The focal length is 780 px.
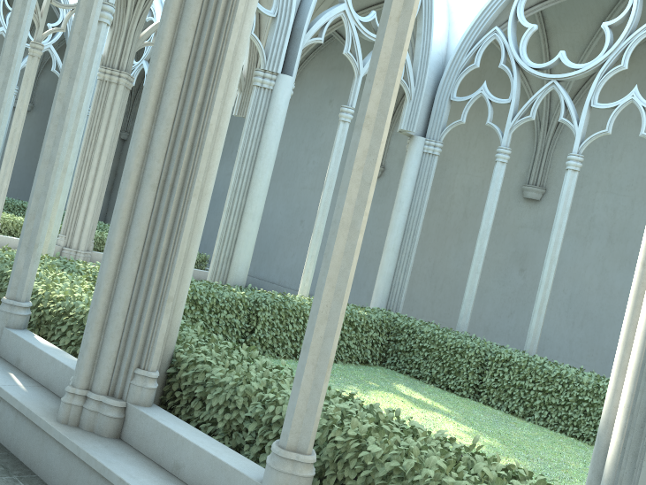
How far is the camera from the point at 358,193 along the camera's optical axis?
3.92 m

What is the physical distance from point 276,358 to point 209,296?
1575 millimetres

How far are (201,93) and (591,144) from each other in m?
13.5

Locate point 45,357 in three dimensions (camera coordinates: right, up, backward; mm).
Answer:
(-2019, -840, -5642)

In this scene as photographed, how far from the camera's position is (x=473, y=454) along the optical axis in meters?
4.54

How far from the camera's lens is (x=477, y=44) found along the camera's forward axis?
1392 centimetres

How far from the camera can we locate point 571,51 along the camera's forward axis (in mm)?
16434

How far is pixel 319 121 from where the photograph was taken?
22.3 meters

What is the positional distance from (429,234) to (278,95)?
8642 mm

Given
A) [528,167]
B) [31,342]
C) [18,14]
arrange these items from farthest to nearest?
[528,167] > [18,14] > [31,342]

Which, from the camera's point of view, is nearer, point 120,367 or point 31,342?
point 120,367

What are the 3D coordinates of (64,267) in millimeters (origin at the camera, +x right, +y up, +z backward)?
(-2840, -277, -8486)

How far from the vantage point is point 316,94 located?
2258cm

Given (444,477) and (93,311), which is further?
(93,311)

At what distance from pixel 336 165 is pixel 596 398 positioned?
523cm

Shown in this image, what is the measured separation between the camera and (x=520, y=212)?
17.6 m

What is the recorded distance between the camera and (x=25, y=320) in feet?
20.5

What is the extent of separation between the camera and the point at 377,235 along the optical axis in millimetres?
20217

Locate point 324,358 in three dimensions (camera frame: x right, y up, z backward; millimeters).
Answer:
(8, -577, -3915)

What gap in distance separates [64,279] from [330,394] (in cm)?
360

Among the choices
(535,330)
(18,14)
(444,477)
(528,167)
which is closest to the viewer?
(444,477)

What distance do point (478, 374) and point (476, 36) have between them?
600 cm

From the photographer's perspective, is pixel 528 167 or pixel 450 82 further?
pixel 528 167
